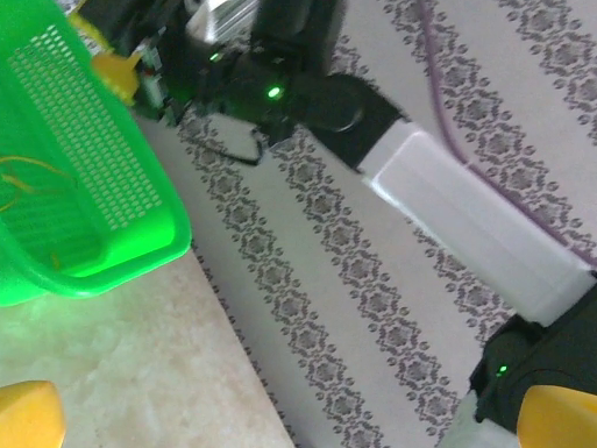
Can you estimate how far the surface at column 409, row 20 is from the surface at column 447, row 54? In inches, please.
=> 3.2
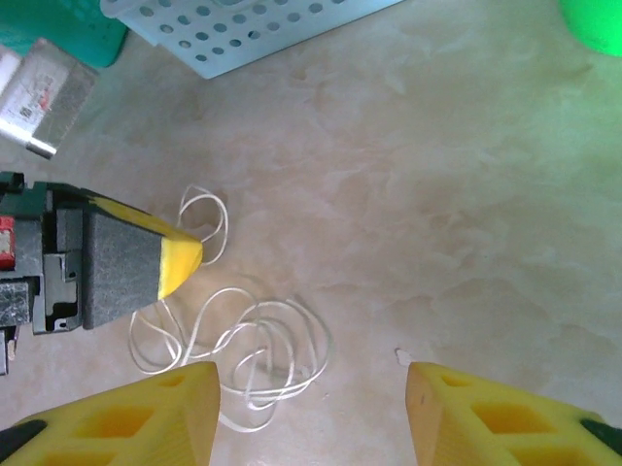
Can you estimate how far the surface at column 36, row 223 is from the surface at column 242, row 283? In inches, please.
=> 4.4
